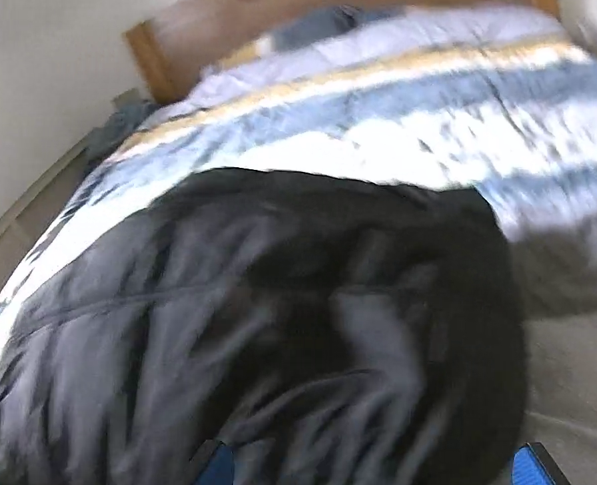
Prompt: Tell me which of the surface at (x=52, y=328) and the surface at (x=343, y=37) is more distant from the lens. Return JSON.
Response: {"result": "surface at (x=343, y=37)"}

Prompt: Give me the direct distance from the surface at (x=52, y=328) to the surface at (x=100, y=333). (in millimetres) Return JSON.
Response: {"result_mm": 77}

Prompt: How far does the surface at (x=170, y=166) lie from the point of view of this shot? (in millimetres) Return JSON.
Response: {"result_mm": 1049}

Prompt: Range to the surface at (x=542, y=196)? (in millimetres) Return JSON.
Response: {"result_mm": 442}

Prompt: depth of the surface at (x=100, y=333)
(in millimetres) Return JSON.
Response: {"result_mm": 263}

